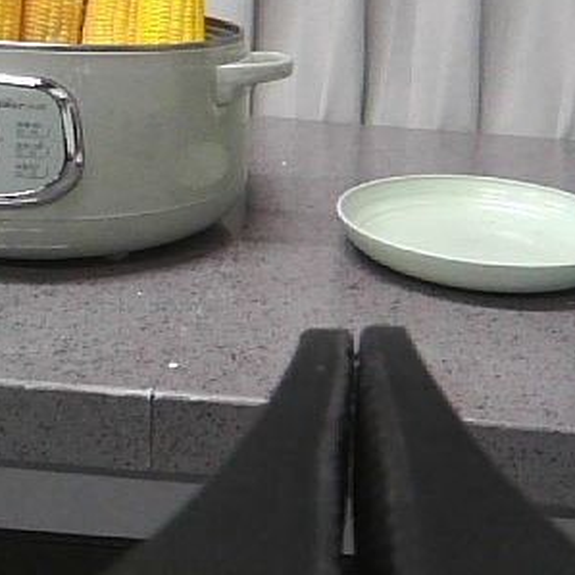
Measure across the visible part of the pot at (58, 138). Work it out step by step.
Actual size ≈ 12.2 cm
Edge pixels: (52, 258), (63, 44)
Size in pixels = √((63 − 52)² + (258 − 44)²) = 214 px
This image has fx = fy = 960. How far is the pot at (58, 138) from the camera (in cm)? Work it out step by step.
Distance from the camera = focal length × actual size ÷ size in pixels = 960 × 12.2 ÷ 214 = 54.7 cm
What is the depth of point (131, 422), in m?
0.44
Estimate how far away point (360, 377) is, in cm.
10.3
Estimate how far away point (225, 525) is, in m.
0.07
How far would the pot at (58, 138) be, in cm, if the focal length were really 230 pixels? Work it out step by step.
Distance from the camera = focal length × actual size ÷ size in pixels = 230 × 12.2 ÷ 214 = 13.1 cm
